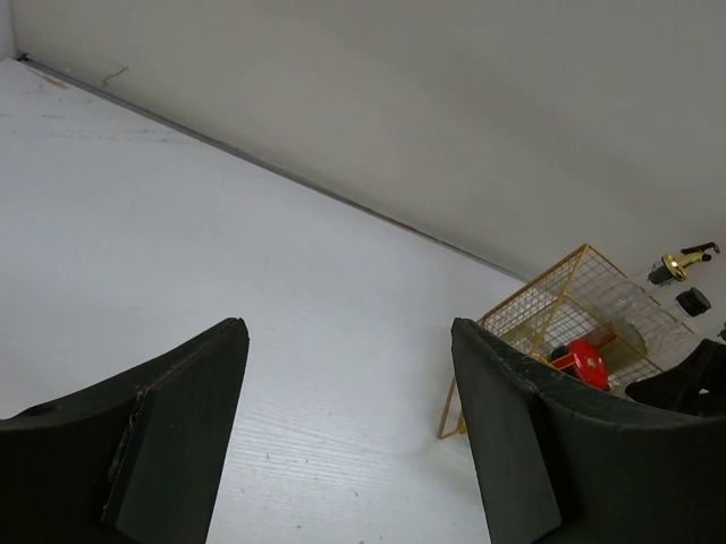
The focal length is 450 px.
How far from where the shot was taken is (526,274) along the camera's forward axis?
923mm

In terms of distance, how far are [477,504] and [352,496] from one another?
7.01 inches

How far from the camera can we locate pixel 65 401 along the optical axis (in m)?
0.080

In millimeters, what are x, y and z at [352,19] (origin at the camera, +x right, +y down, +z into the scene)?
(-17, -314, 534)

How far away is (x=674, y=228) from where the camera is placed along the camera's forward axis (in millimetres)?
834

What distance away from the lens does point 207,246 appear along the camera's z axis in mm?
548

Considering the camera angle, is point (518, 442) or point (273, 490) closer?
point (518, 442)

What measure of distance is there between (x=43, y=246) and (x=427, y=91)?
49.6 cm

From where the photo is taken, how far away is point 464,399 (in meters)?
0.129

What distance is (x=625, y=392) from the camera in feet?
1.756

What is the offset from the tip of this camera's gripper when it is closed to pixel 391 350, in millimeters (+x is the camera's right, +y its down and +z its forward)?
(41, 84, 465)

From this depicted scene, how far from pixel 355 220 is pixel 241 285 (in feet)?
0.814

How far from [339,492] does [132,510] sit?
17.12 inches

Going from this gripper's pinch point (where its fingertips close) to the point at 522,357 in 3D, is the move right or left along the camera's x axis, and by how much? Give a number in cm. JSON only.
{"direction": "right", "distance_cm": 4.3}

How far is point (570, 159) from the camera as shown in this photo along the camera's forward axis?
70.4cm

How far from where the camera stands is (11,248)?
42.8cm

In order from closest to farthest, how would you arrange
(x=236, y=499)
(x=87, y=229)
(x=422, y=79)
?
(x=236, y=499) → (x=87, y=229) → (x=422, y=79)

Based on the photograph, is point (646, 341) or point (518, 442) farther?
point (646, 341)

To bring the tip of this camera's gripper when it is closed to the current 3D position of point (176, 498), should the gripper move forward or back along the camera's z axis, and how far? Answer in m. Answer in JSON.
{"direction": "back", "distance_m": 0.056}

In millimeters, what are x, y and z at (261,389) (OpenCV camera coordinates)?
(-115, 121, 485)

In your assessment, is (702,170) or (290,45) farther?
(702,170)

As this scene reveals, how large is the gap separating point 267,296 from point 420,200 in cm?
34.1

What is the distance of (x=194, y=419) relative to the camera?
0.103m

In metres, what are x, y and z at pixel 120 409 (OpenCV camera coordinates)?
(-0.041, 0.022, 0.074)

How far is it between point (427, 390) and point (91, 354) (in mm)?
403

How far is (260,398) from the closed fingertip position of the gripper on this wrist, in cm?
36.5

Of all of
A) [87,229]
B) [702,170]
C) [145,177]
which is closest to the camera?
[87,229]
